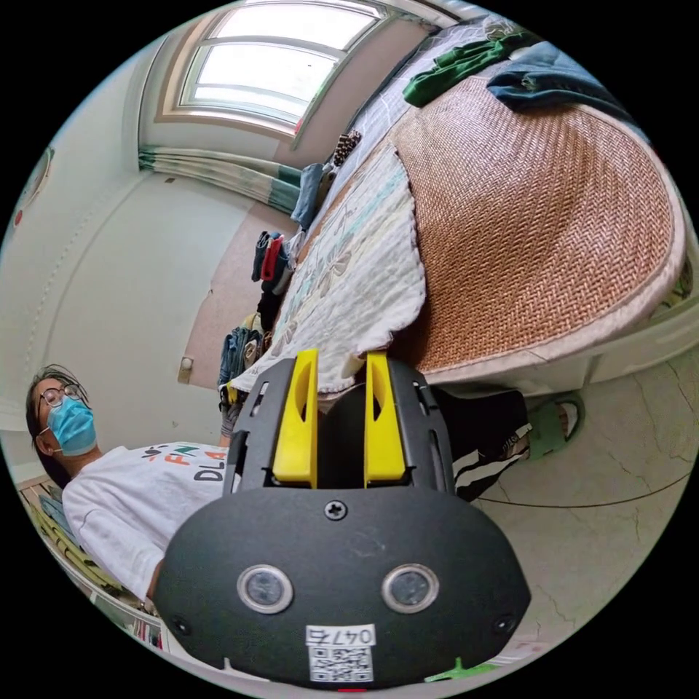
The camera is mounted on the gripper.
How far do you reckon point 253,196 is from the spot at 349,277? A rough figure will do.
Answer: About 243 cm.
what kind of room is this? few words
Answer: a bedroom
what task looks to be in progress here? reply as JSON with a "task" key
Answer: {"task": "handling the patterned white fabric on the bed with the gripper, maybe folding or tidying it"}
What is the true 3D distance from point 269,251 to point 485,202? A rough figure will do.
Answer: Looks like 103 cm.
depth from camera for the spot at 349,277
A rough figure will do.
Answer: Somewhere near 29 cm.
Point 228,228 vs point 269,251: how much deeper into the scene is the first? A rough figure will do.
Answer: Depth difference is 70 cm.
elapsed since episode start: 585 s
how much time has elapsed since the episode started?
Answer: 585 s have elapsed since the episode started.
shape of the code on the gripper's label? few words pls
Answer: square, QR style
